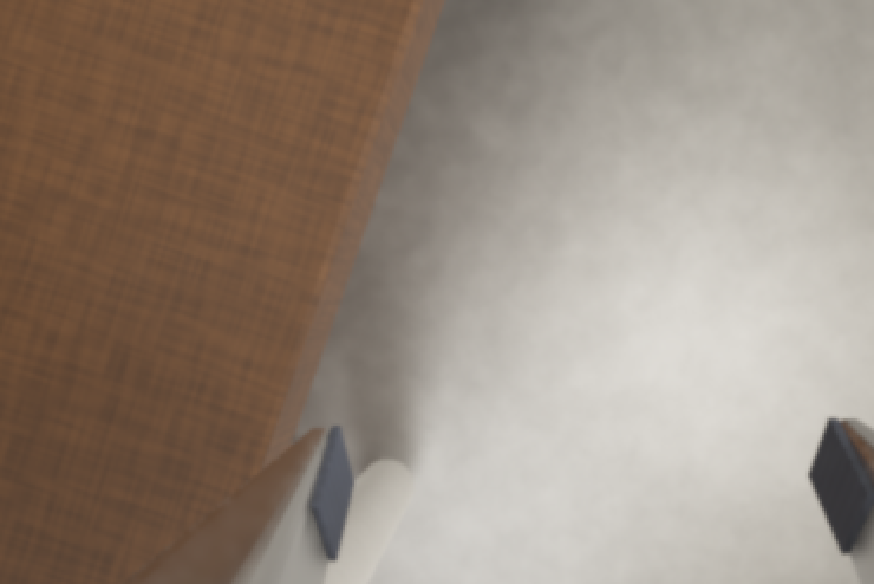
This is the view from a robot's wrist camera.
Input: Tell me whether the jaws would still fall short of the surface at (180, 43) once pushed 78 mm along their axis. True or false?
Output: true
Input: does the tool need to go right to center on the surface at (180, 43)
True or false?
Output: false
